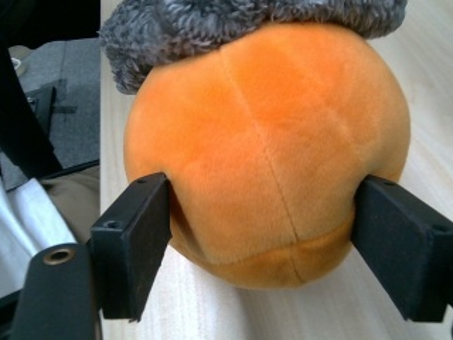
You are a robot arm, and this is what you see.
[INFO] the orange plush ball located at (269, 119) width (real) (inches): 3.0
